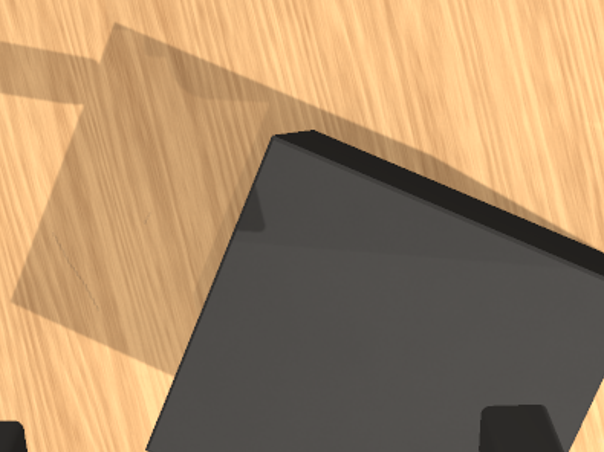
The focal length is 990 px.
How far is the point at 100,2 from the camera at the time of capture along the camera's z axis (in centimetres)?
27.5

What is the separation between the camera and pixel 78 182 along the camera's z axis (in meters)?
0.282

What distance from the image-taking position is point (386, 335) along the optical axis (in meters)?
0.211

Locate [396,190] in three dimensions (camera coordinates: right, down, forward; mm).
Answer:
(20, -8, 208)

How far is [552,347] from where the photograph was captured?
0.206 meters

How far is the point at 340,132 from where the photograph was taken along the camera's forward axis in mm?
269

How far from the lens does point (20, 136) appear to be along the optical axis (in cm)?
28.4

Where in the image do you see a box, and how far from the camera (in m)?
[384, 351], 0.212 m

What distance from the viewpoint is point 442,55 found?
0.859 feet

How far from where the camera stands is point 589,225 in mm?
261
